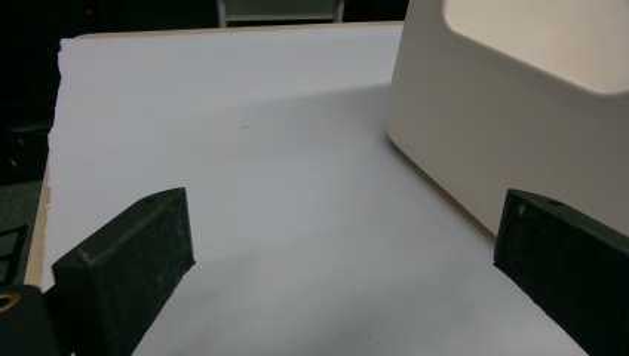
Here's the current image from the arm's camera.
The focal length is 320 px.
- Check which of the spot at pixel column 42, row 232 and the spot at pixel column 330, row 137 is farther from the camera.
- the spot at pixel column 330, row 137
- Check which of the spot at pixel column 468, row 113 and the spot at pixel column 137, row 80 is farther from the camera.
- the spot at pixel column 137, row 80
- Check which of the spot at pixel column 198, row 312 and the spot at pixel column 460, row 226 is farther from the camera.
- the spot at pixel column 460, row 226
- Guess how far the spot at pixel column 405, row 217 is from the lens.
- 18.7 centimetres
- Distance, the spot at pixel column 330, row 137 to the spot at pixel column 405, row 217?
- 8.6 centimetres
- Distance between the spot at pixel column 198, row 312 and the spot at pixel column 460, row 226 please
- 14.5 centimetres
